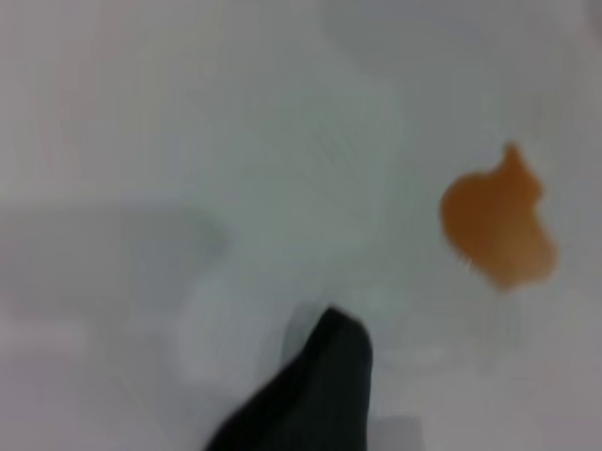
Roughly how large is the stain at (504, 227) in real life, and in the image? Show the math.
Actual size ≈ 6.5 cm
Opposite edges: (470, 173), (538, 280)
Apparent size = √((538 − 470)² + (280 − 173)²) = 127 px
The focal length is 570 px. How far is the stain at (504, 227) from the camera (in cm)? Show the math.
Distance from the camera = focal length × actual size / apparent size = 570 × 6.5 / 127 = 29.2 cm
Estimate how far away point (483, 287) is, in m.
0.29
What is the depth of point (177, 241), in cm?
26.3
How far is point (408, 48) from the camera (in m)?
0.31
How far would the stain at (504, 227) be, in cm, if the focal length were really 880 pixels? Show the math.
Distance from the camera = focal length × actual size / apparent size = 880 × 6.5 / 127 = 45.0 cm
